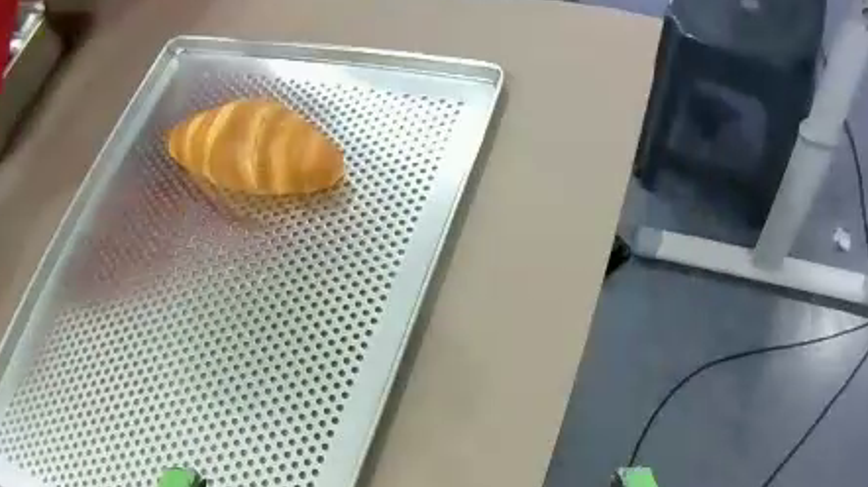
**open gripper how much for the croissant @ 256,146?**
Around 7 cm

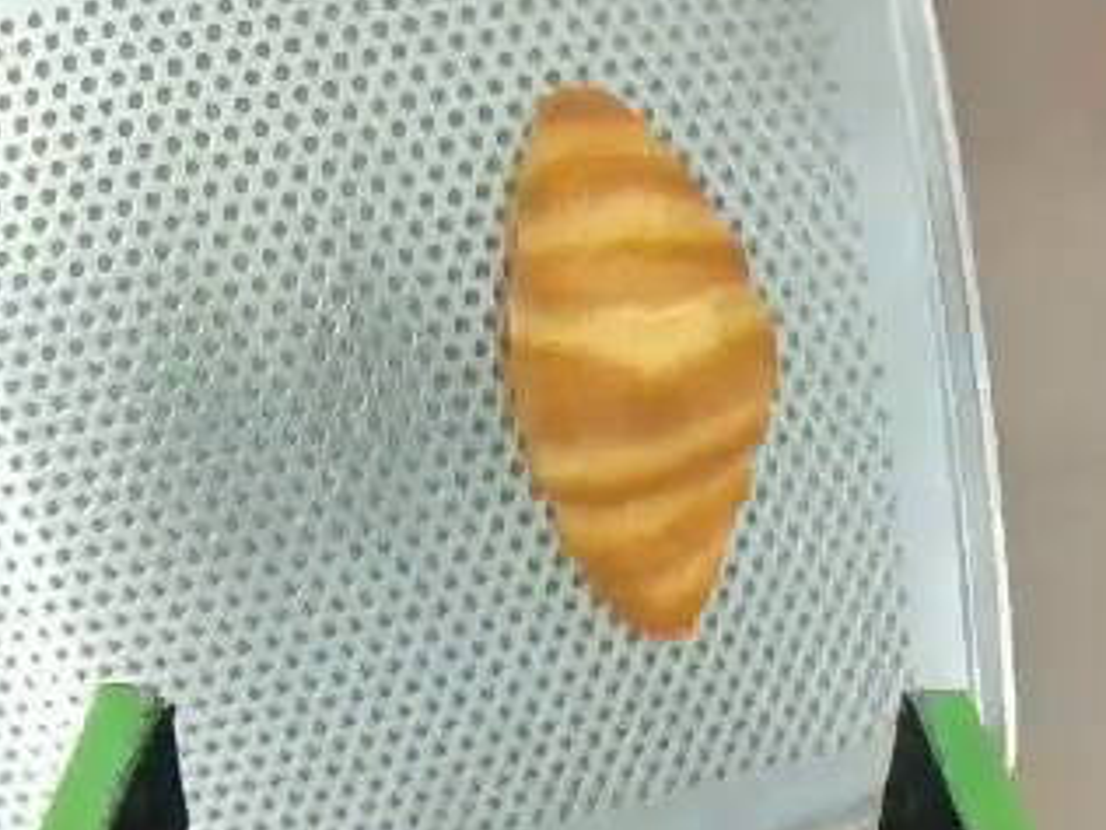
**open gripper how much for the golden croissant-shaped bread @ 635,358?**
Around 7 cm

